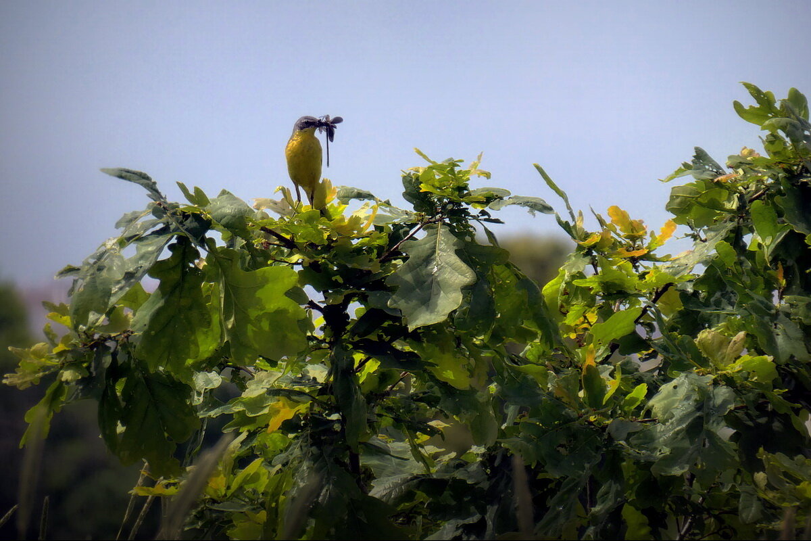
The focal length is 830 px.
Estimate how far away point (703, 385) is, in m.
0.839
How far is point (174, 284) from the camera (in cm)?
75.5
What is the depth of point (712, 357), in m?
0.902
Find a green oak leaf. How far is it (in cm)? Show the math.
Location: (176, 313)
Endpoints: (169, 368), (182, 237)
Apparent span = sqrt((182 - 169)**2 + (368 - 237)**2) = 132 px
True span ~ 12.0 cm
Distance = focal length * true span / apparent span = 830 * 12.0 / 132 = 75.5 cm
